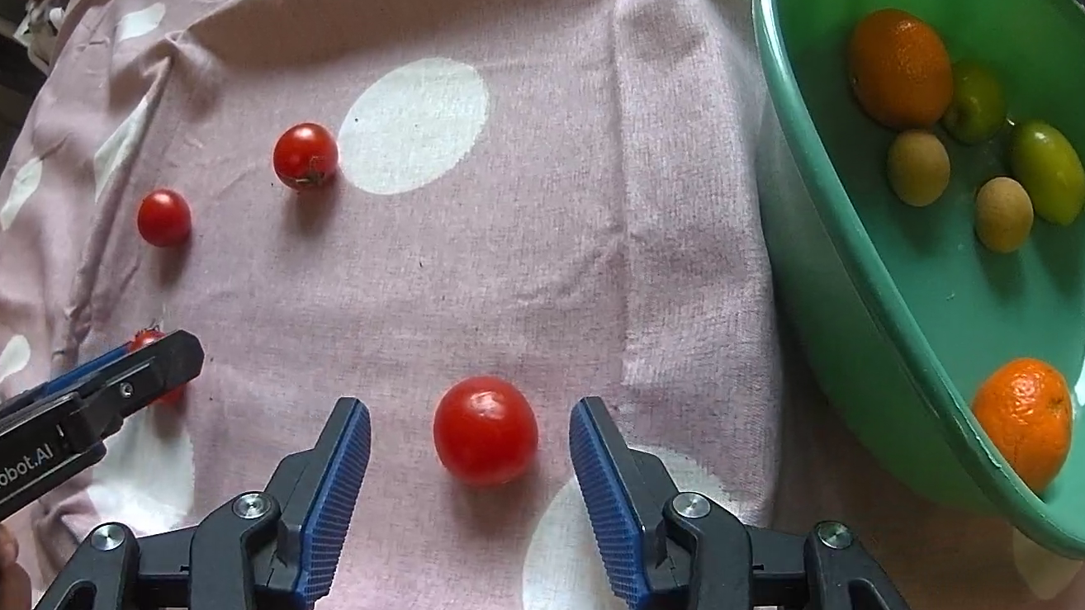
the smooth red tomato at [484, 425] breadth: 2.8 cm
